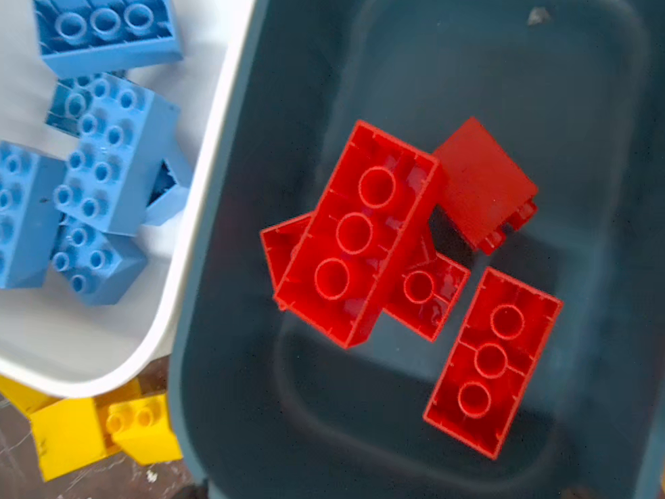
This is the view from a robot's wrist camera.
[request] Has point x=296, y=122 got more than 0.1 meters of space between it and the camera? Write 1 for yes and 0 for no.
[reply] 1
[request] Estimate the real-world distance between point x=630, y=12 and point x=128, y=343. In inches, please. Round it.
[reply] 11 inches
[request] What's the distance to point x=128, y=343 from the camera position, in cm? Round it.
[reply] 24 centimeters
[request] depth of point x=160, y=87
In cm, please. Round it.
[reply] 27 centimeters
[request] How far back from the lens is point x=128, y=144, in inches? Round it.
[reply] 8 inches
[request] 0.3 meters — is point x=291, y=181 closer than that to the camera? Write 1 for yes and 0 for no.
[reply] 1
